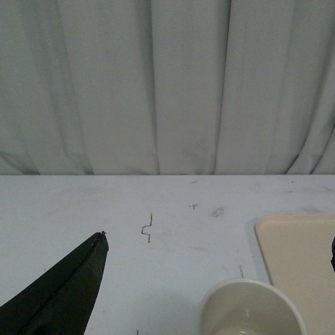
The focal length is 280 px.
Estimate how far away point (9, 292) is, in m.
0.36
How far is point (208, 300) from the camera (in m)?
0.27
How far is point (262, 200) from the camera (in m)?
0.54
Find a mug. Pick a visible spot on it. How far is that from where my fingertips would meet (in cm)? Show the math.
Where the fingertips would meet: pixel (213, 230), depth ≈ 10.2 cm
Mug: pixel (250, 308), depth ≈ 30.1 cm
Forward = object depth - fingertip depth = 30.1 - 10.2 = 19.9 cm
Right of the fingertips ≈ 5.8 cm
Down from the fingertips ≈ 12.8 cm
Straight-line distance = √(forward² + right² + down²) = √(19.9² + 5.8² + 12.8²) = 24.4 cm
